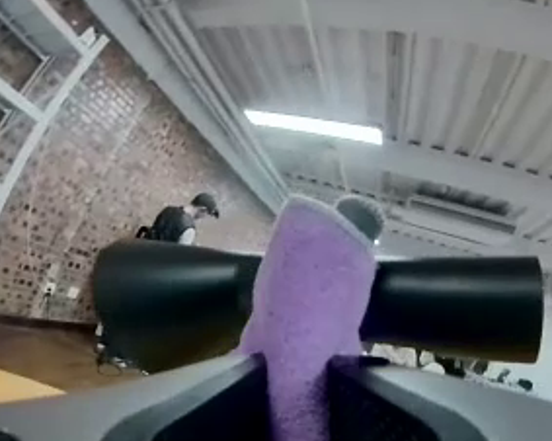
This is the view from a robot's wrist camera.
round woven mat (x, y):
not visible
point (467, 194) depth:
3.01 m
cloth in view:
yes
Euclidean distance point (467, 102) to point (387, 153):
0.98 m
